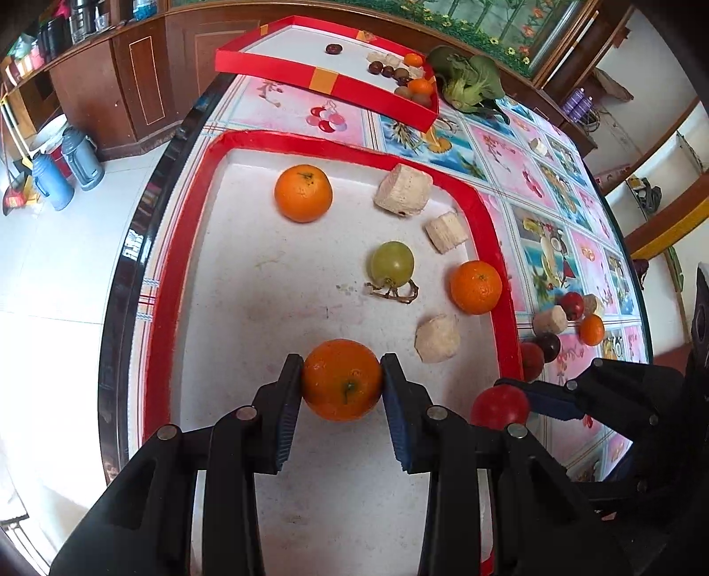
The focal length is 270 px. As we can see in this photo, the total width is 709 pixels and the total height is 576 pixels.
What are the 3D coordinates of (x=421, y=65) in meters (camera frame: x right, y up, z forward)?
(0.138, 0.388, 0.335)

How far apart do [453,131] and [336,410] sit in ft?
1.118

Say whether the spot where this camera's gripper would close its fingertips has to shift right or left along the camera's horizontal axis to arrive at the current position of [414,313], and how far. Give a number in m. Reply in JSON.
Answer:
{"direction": "right", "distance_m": 0.046}

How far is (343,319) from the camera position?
0.154m

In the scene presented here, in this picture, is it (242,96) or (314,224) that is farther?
(242,96)

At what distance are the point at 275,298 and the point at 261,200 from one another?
6.9 centimetres

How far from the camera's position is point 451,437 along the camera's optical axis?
0.065 metres

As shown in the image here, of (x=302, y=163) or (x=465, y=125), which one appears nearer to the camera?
(x=302, y=163)

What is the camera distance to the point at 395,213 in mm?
193

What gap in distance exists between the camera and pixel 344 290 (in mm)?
160

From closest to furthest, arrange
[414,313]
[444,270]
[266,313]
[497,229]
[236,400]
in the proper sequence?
[236,400], [266,313], [414,313], [444,270], [497,229]

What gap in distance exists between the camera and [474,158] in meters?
0.269

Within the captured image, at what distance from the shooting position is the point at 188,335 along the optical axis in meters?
0.127

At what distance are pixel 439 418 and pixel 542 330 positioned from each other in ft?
0.600

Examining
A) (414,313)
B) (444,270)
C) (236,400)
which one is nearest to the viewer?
(236,400)

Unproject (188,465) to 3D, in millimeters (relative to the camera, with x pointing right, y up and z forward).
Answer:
(-47, -54, 62)

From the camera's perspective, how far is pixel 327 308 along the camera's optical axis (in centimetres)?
15.3

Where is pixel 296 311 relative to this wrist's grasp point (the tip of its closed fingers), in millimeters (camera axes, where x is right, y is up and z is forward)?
(-24, 23, 18)

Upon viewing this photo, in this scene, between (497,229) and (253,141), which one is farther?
(497,229)

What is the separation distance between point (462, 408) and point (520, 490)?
120 mm

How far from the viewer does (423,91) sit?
0.865 feet

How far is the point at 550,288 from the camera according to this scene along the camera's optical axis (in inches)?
8.86

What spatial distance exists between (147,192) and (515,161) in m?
0.439

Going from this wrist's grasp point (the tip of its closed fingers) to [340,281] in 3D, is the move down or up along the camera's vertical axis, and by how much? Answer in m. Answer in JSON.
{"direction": "up", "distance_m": 0.040}

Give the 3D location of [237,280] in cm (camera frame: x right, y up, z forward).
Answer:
(-5.8, 0.6, 14.5)

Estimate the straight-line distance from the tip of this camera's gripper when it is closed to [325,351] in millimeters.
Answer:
25

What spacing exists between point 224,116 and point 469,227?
0.232 m
